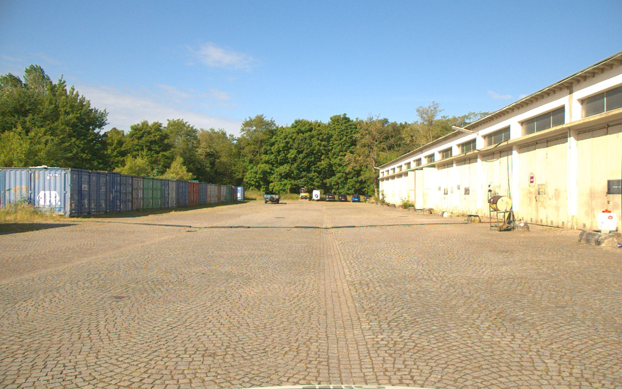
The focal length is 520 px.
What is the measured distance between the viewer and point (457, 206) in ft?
125

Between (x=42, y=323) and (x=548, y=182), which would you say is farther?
(x=548, y=182)

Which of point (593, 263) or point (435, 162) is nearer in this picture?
point (593, 263)

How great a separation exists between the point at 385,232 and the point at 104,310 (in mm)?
16020

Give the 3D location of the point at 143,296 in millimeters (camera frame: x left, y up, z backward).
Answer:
(2580, -1486, -7795)

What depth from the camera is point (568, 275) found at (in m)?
9.47

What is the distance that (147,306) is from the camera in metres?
7.14

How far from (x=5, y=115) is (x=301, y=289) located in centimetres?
6148

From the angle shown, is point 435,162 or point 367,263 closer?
point 367,263

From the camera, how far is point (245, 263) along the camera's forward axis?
1172cm

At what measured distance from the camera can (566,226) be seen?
21293 millimetres

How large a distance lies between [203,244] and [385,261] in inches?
257

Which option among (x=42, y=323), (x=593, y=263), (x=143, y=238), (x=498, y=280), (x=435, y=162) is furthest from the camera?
(x=435, y=162)

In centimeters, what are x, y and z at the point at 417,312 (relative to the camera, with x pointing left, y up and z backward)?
(-133, -152, -690)

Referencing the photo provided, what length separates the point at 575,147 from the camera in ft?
66.9

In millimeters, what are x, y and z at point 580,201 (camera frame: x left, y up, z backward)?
(-10195, -371, -20200)

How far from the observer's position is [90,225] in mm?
25538

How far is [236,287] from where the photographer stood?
8677mm

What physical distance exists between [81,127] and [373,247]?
213 feet

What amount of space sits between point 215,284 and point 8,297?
10.1 ft

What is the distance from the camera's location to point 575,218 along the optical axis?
20387mm

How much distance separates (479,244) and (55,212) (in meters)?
22.6

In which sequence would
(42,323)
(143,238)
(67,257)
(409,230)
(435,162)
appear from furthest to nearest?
1. (435,162)
2. (409,230)
3. (143,238)
4. (67,257)
5. (42,323)
